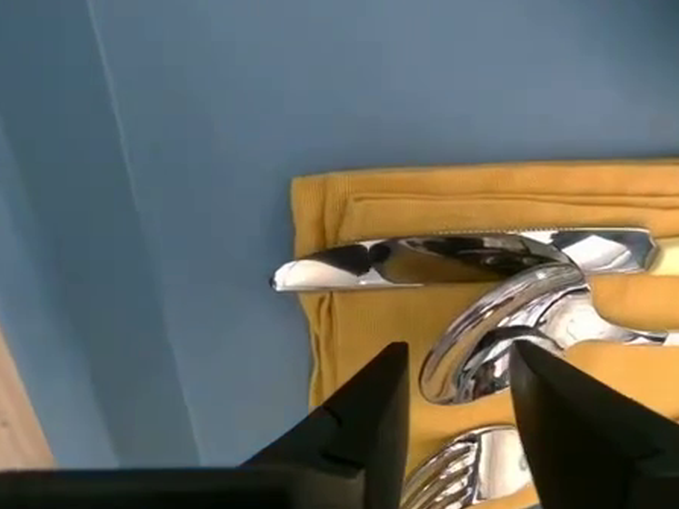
In an upside-down mirrored copy of this picture, flipped only top to bottom, which half holds the knife at (527, 256): left or right?
1) left
2) right
2
If only the left half of the picture were blacked out, would the knife at (527, 256) be mostly blacked out too?
1) no
2) yes
1
